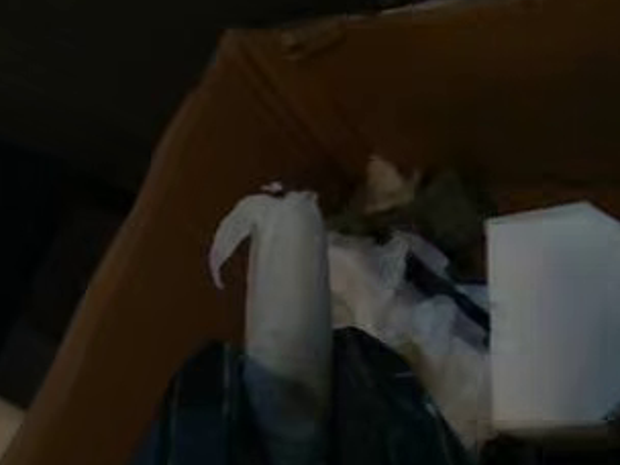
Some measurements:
Q1. Guess how far the spot at (327, 62) is from the lens.
[A] 5459 mm
[B] 1153 mm
[C] 2509 mm
[D] 530 mm
A1. D

Q2. Does the spot at (202, 156) lie farther from the camera than the spot at (404, 182)?
[A] Yes
[B] No
A2. B

Q3. i need the depth for the spot at (362, 306)
[A] 100 mm
[B] 399 mm
[C] 200 mm
[D] 797 mm
A3. B

Q4. the camera and the spot at (594, 241) more than 300 mm apart?
[A] No
[B] Yes
A4. B

Q5. How far is the spot at (286, 62) from me, looking through this camera?
[A] 290 mm
[B] 158 mm
[C] 532 mm
A5. C

Q6. How far does the spot at (610, 280) lie from the point of view of this shot?
[A] 229 mm
[B] 357 mm
[C] 557 mm
[D] 869 mm
A6. B

